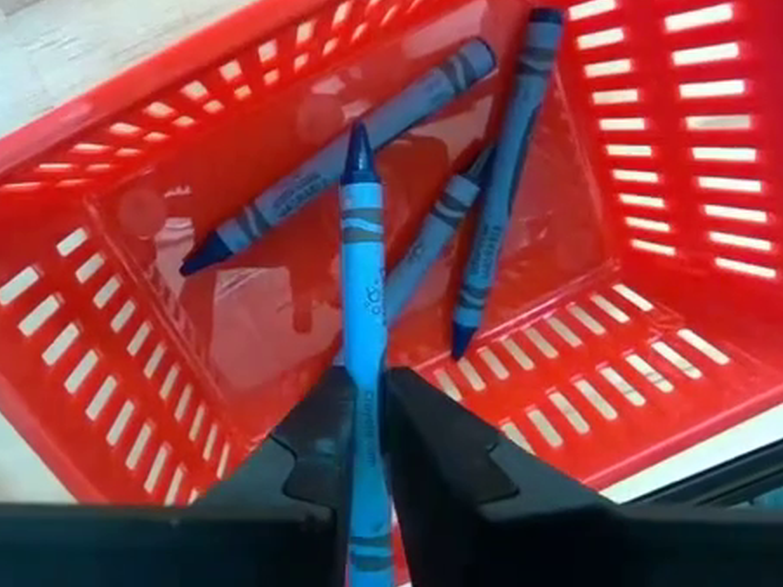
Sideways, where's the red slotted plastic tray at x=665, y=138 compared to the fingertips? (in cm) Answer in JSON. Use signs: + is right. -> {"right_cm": 6.8}
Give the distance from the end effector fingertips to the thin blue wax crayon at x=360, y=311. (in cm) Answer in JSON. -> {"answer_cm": 1.8}
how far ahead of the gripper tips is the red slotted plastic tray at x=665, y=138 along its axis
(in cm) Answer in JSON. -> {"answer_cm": 3.5}
